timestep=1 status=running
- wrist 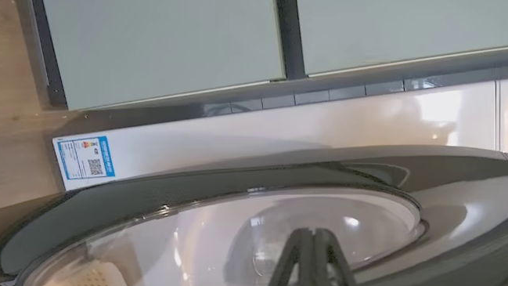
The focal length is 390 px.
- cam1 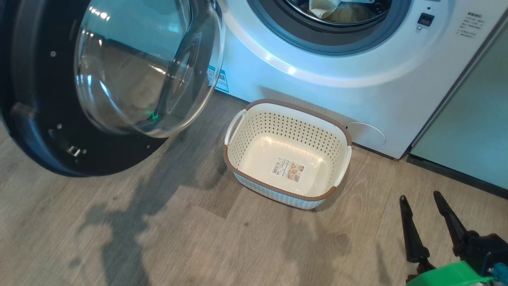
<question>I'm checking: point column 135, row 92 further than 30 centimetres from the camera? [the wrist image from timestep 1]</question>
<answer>Yes.</answer>
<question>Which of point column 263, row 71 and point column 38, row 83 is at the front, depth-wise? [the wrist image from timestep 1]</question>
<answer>Point column 263, row 71.</answer>
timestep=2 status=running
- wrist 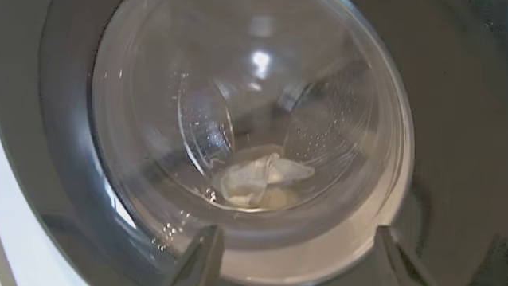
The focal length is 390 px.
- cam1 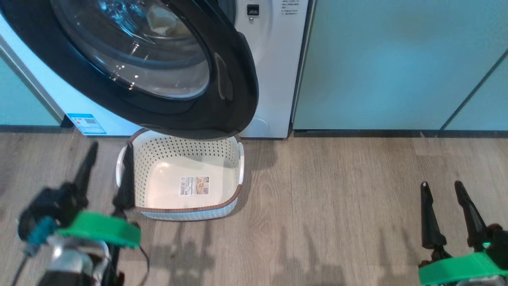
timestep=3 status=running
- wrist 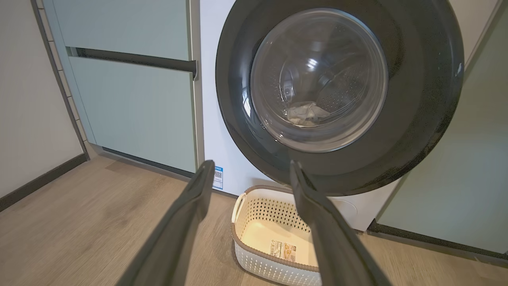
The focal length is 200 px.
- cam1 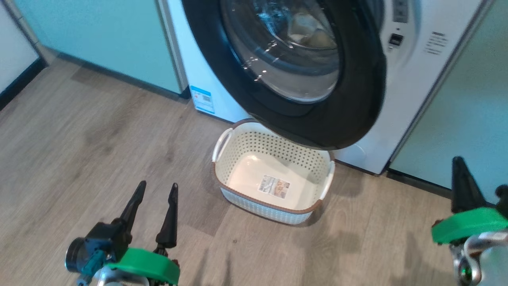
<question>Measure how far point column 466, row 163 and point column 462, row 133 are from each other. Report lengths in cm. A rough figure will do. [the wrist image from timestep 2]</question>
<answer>Approximately 2 centimetres.</answer>
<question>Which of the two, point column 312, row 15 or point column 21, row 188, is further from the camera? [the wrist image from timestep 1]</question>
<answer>Point column 21, row 188.</answer>
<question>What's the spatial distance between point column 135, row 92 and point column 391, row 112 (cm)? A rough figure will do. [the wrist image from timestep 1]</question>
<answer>Approximately 38 centimetres.</answer>
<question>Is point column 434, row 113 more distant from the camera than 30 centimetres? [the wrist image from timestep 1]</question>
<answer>Yes.</answer>
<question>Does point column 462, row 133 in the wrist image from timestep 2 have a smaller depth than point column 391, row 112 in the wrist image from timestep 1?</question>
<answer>Yes.</answer>
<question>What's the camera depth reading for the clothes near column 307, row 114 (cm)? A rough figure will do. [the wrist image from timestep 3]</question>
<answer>Approximately 52 centimetres.</answer>
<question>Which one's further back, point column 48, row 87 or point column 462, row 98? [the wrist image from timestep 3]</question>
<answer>Point column 48, row 87.</answer>
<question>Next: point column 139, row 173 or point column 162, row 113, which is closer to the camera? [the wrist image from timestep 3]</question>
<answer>Point column 162, row 113.</answer>
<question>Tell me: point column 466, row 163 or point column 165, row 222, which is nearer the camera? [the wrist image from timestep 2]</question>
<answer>Point column 466, row 163.</answer>
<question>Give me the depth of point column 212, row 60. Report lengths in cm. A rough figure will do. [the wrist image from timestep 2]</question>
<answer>Approximately 40 centimetres.</answer>
